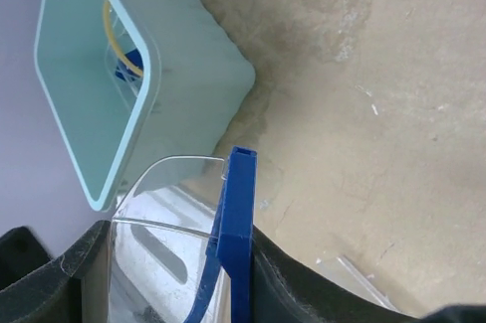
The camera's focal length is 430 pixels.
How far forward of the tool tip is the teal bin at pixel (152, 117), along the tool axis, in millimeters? 211 mm.
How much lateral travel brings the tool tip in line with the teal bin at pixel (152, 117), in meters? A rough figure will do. Left 0.02 m.
